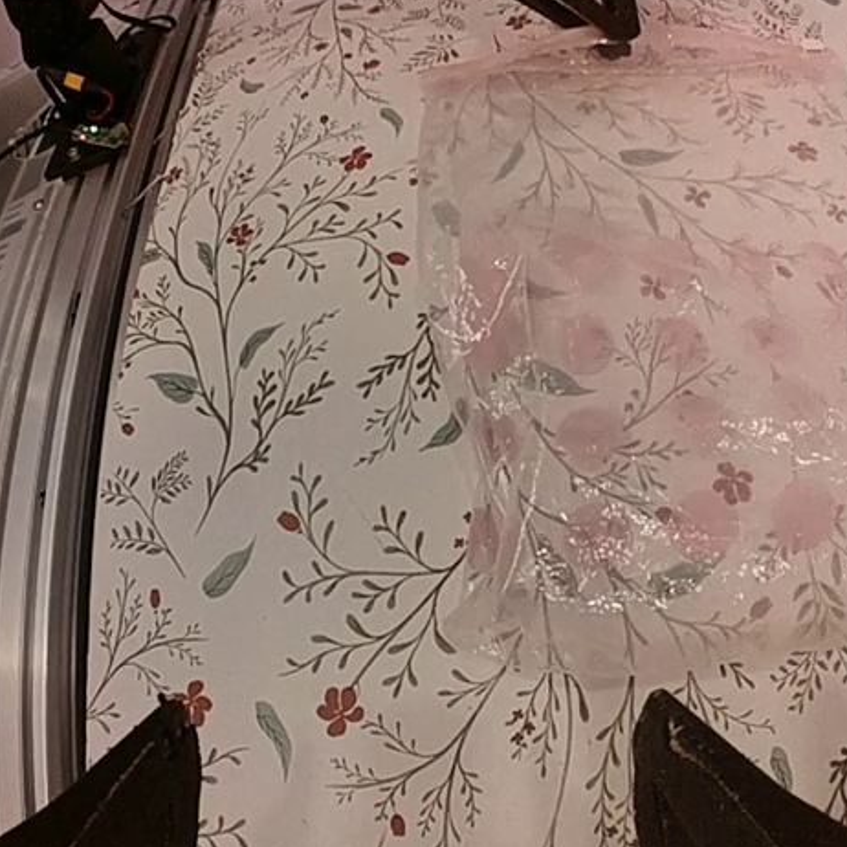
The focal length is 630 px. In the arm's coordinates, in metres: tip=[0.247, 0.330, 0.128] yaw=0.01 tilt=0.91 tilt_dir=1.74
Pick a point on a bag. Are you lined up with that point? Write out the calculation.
Bag: pixel (697, 343)
Where the gripper would land if it went straight down: (485, 711)
Error right in the picture ≈ 0.098 m
Error up in the picture ≈ 0.135 m
Picture right, in the arm's axes = (cos(yaw), sin(yaw)) = (cos(0.01), sin(0.01)) = (1.000, 0.010)
Picture up, in the arm's axes = (-sin(yaw), cos(yaw)) = (-0.010, 1.000)
Move = error right × picture right + error up × picture up = 0.098 × (1.000, 0.010) + 0.135 × (-0.010, 1.000) = (0.097, 0.136) m
Goal = tip + move = (0.247, 0.330) + (0.097, 0.136) = (0.344, 0.466) m
Length of the move = √(0.097² + 0.136²) = 0.167 m
Lined up (within 0.02 m)? 0.167 ≥ 0.02, so no
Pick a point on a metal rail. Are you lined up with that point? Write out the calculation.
Metal rail: pixel (2, 528)
Where the gripper would land if it went straight down: (485, 711)
Error right in the picture ≈ -0.245 m
Error up in the picture ≈ 0.078 m
Picture right, in the arm's axes = (cos(yaw), sin(yaw)) = (cos(0.01), sin(0.01)) = (1.000, 0.010)
Picture up, in the arm's axes = (-sin(yaw), cos(yaw)) = (-0.010, 1.000)
Move = error right × picture right + error up × picture up = -0.245 × (1.000, 0.010) + 0.078 × (-0.010, 1.000) = (-0.246, 0.076) m
Goal = tip + move = (0.247, 0.330) + (-0.246, 0.076) = (0.001, 0.406) m
Length of the move = √((-0.246)² + 0.076²) = 0.257 m
Lined up (within 0.02 m)? 0.257 ≥ 0.02, so no
